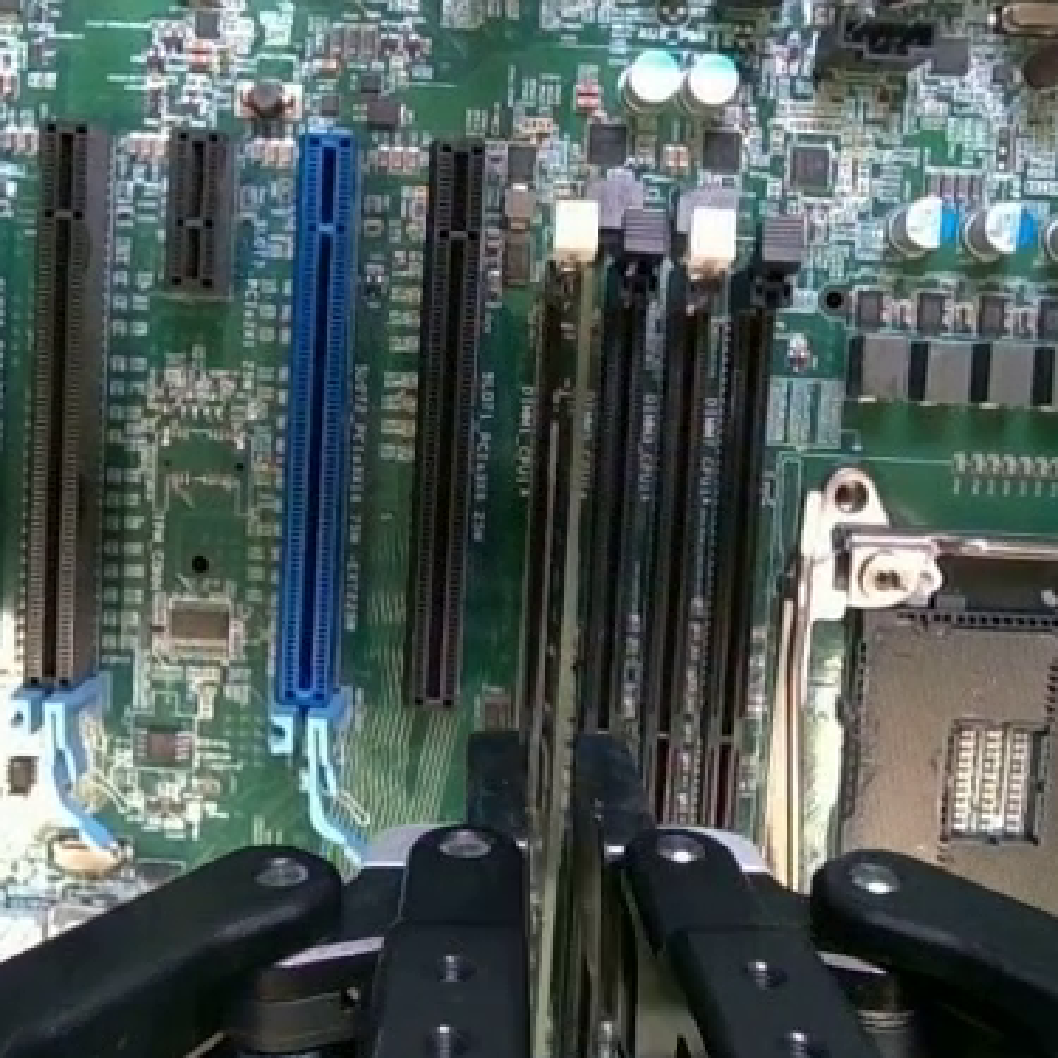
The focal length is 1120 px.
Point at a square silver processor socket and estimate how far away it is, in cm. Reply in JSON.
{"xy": [1014, 749], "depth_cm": 18.5}
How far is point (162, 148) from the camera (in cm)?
17.8
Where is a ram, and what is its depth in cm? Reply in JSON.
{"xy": [562, 582], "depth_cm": 18.1}
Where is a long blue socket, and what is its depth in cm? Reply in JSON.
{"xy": [314, 413], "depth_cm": 17.5}
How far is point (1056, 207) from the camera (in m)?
0.18
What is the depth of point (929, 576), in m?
0.18
